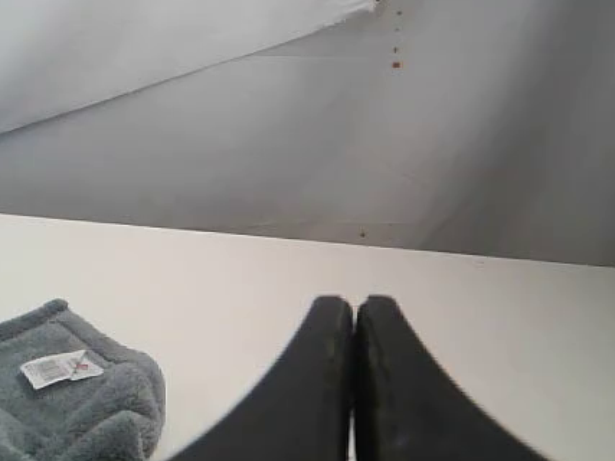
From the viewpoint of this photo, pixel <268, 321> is 0.567 m away.
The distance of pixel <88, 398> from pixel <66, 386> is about 0.019 m.
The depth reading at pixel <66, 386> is 0.468 m.
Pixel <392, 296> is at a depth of 0.623 m.
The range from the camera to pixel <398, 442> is 0.073 m.
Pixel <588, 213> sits 0.993 m from the camera.
